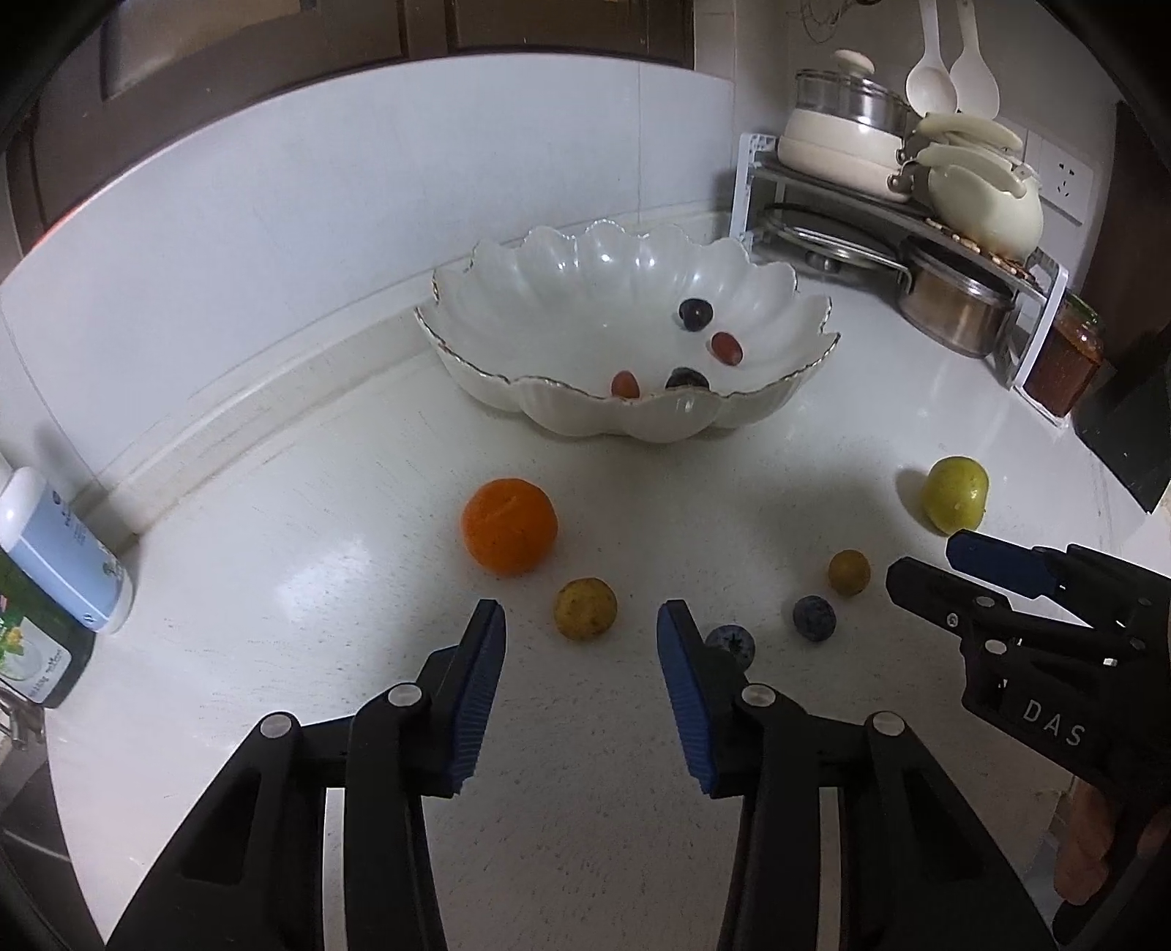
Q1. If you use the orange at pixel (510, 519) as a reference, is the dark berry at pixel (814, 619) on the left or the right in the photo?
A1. right

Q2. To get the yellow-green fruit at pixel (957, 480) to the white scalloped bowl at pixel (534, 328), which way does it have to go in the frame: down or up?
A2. up

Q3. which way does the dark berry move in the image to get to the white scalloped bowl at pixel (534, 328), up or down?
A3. up

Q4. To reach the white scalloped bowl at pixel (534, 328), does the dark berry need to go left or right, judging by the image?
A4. left

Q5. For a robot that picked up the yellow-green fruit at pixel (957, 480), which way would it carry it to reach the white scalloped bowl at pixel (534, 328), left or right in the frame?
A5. left

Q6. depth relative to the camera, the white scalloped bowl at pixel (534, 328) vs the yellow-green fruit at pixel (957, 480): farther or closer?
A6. farther

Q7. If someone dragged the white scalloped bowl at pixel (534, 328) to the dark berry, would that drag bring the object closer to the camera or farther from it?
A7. closer

